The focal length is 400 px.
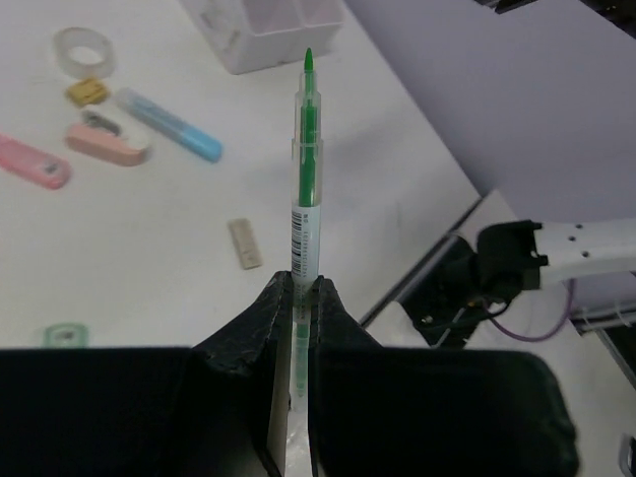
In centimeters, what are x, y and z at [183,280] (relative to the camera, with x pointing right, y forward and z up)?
(-12.9, 38.2, -4.0)

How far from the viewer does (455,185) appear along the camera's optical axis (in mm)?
707

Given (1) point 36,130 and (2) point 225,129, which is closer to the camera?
(1) point 36,130

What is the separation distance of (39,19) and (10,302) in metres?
0.291

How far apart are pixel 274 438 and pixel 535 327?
0.720m

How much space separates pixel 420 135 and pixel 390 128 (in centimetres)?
7.2

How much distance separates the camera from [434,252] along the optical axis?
60.4 centimetres

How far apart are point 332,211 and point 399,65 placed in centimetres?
41.2

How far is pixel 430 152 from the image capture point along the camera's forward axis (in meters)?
0.703

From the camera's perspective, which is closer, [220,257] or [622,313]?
[220,257]

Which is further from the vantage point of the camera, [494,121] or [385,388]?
[494,121]

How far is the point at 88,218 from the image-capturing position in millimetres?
356

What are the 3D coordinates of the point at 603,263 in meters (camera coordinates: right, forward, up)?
(0.310, 0.426, -0.027)

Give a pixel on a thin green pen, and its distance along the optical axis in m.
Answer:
(305, 166), 0.121 m

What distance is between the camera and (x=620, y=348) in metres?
0.817

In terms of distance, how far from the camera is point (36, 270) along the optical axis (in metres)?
0.319

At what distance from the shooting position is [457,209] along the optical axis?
2.243 ft

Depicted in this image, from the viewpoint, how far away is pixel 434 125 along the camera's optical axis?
2.557 feet
